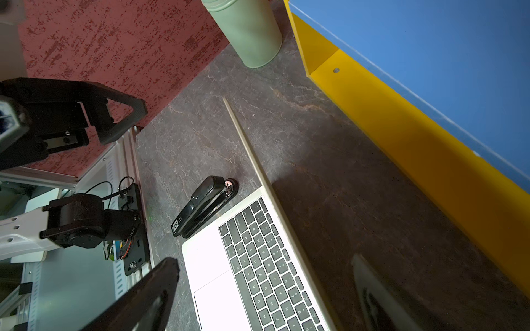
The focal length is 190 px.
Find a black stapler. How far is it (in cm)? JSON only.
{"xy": [206, 204], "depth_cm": 34.3}
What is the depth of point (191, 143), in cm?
46.1
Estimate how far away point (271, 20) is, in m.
0.373
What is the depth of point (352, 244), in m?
0.260
